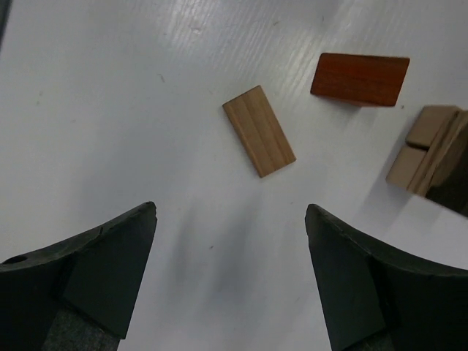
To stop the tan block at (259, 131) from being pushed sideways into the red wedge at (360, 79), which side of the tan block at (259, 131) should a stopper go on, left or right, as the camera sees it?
Right
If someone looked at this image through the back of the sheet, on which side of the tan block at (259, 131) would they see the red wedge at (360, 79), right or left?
Left
